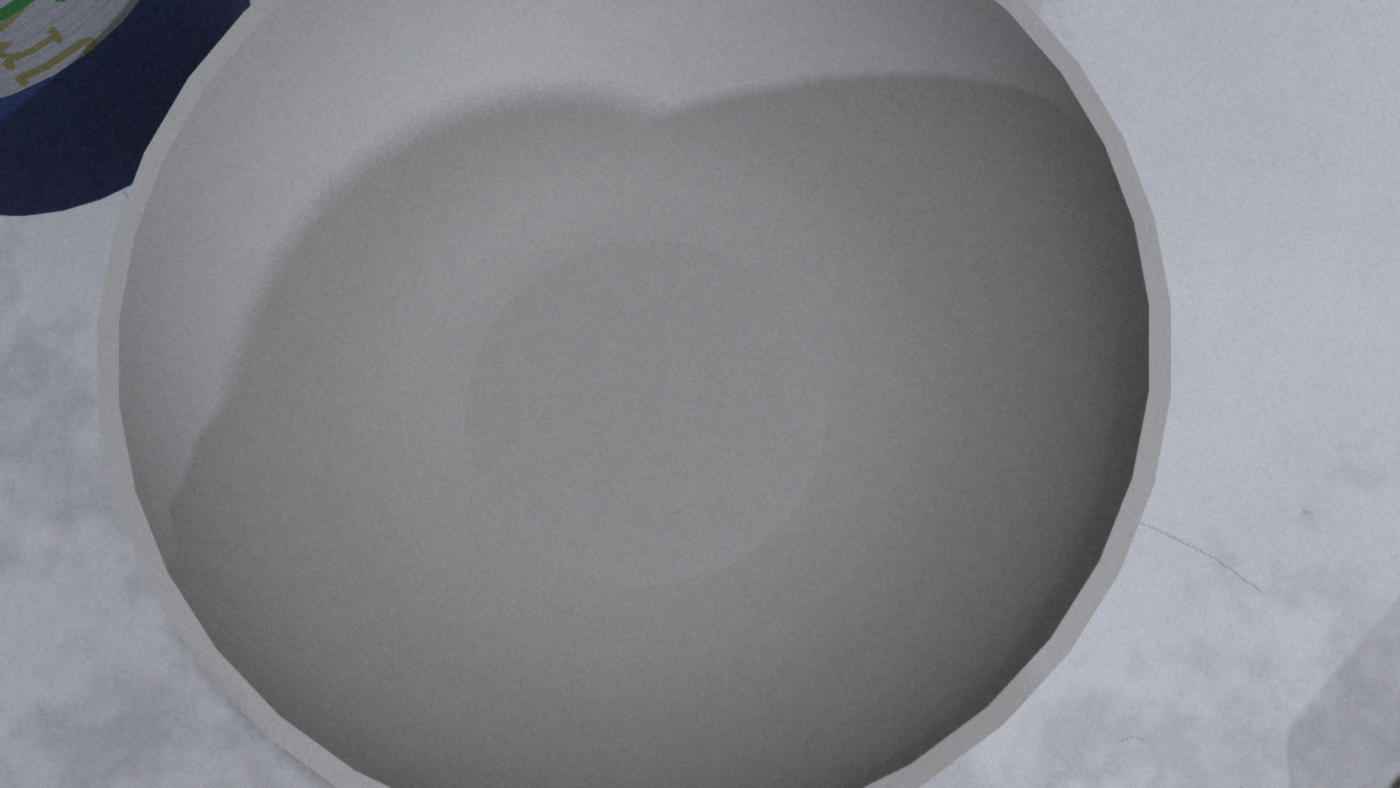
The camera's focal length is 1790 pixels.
Q: In three-dimensional space, how far apart are the spot at (x=389, y=494) and the spot at (x=776, y=174) (inches)? Roughly is fine. Answer in a sentence.
A: It comes to 3 inches.
Q: Give me the depth of the bowl located at (x=633, y=383). I need it in inches. Roughly is fine. Tell me briefly.
A: Approximately 12 inches.
Q: Please report the distance between the lens and the spot at (x=389, y=494). I need it in inches. Roughly is fine. Tell me briefly.
A: Roughly 11 inches from the viewpoint.
Q: How far off is the spot at (x=1245, y=256) from whoever took this picture (inches)? Roughly is fine. Answer in a sentence.
A: It's about 12 inches away.
Q: please estimate depth for the spot at (x=835, y=742)
I need it in inches. Roughly is fine. Tell me briefly.
A: Roughly 10 inches.
Q: What distance separates the spot at (x=1034, y=616) from the camera (inches)? Roughly is fine. Answer in a sentence.
A: It's roughly 10 inches from the lens.
